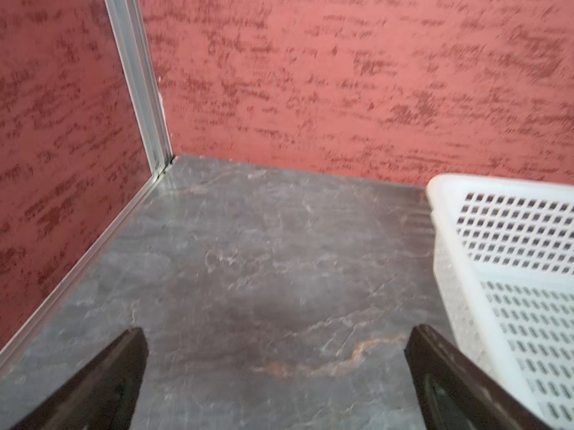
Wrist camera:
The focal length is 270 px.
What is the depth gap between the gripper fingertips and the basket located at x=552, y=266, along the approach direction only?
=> approx. 17.5 centimetres
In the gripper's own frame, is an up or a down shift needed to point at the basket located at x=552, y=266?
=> down
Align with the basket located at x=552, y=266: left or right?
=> right
